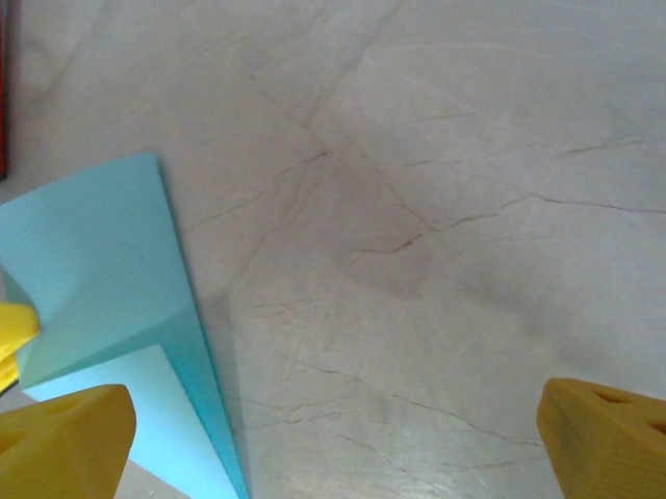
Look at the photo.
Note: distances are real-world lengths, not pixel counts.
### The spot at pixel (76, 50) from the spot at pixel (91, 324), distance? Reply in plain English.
roughly 0.18 metres

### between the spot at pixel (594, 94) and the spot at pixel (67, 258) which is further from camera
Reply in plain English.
The spot at pixel (67, 258) is the more distant one.

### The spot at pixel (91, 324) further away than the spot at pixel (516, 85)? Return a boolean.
true

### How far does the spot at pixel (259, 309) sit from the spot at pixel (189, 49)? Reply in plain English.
0.14 metres

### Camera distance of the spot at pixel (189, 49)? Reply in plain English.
It's about 0.22 metres away.

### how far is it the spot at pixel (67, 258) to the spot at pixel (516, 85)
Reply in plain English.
Somewhere around 0.22 metres.

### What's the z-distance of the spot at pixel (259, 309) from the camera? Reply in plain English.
I'd say 0.18 metres.

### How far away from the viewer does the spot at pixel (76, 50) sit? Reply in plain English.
It's 0.26 metres away.

